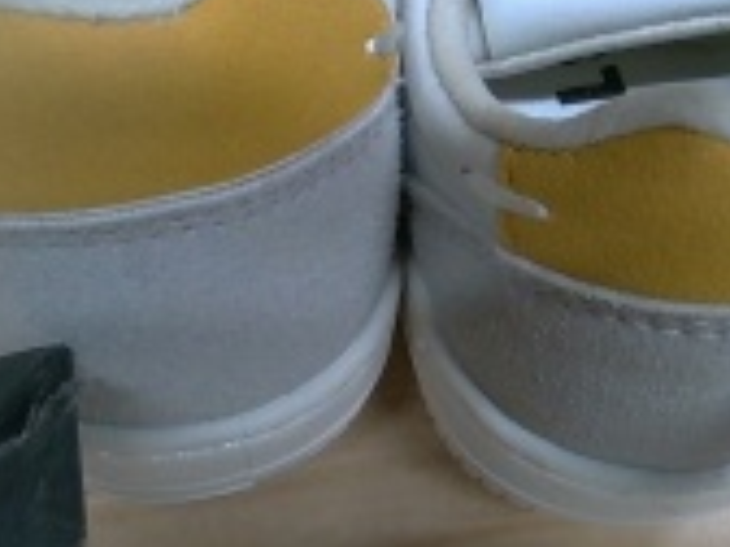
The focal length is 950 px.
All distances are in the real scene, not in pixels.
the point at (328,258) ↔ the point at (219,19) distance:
2.6 cm
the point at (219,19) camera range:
6.9 cm
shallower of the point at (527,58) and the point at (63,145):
the point at (63,145)
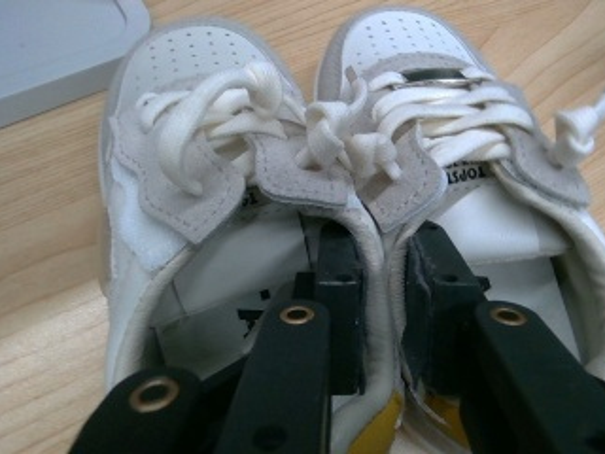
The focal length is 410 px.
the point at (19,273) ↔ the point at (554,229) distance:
16.6 cm
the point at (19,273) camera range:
14.6 cm
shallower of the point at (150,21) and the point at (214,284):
the point at (214,284)
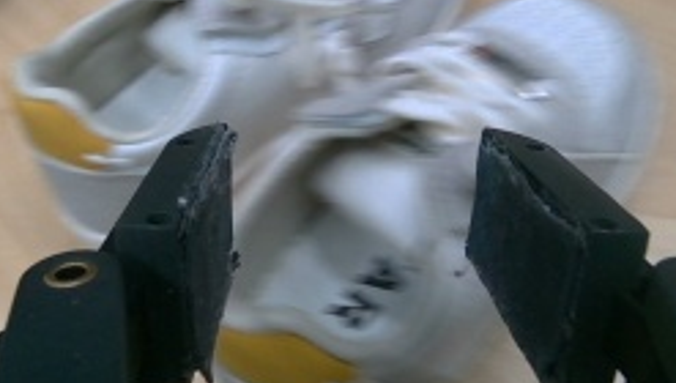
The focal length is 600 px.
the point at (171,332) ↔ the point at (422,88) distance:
8.5 cm
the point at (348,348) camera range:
13.7 cm
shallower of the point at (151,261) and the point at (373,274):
the point at (151,261)
